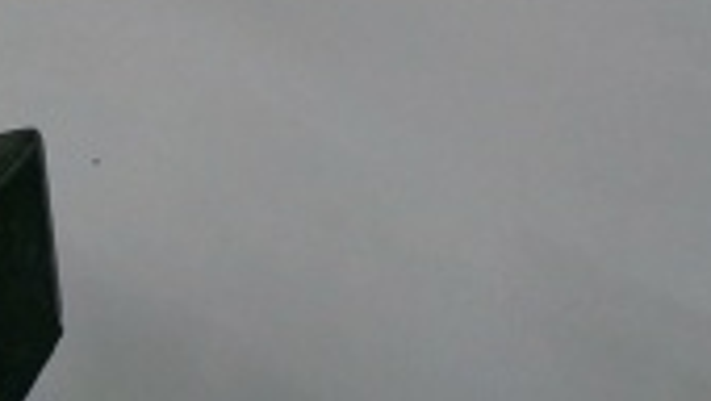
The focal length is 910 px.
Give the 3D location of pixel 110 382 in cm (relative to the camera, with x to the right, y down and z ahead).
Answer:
(-3.6, 2.6, 13.7)

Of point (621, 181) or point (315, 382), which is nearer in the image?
point (315, 382)

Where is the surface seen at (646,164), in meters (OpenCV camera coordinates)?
(0.057, -0.007, 0.177)

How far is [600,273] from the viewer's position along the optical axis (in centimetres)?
16.0

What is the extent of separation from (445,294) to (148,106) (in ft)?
0.217

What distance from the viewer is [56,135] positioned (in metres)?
0.164

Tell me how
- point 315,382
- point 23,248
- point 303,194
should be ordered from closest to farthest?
point 23,248 < point 315,382 < point 303,194

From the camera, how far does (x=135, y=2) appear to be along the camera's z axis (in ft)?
0.618

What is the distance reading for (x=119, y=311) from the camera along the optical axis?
144 millimetres

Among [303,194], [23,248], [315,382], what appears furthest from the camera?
[303,194]

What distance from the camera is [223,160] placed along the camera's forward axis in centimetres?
16.5

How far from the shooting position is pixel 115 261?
0.492 feet

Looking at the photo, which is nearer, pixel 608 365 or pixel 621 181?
pixel 608 365

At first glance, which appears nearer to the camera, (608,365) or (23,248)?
(23,248)

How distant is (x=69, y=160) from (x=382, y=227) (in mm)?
57

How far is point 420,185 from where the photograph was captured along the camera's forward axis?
0.549 ft

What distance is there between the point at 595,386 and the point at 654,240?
3.4cm

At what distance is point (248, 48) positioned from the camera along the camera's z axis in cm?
18.4

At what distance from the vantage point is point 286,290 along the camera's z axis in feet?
0.493

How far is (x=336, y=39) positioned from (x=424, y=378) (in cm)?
7.8

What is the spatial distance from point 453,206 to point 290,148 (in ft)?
0.104

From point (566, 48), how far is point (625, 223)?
0.155ft

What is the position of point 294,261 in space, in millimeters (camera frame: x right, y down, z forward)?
(-10, 10, 154)
